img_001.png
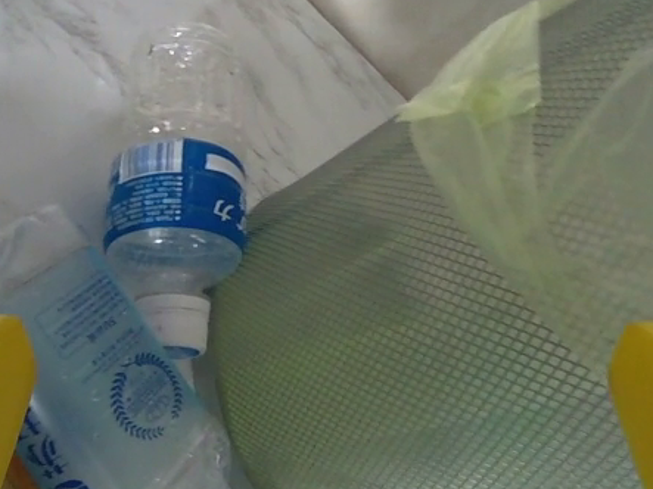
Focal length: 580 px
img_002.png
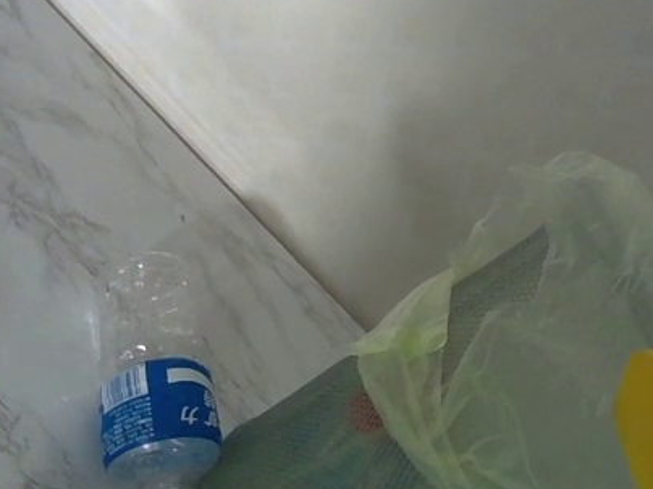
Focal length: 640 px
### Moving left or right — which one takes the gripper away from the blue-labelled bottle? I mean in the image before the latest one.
right

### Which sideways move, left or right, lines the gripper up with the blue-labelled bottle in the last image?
left

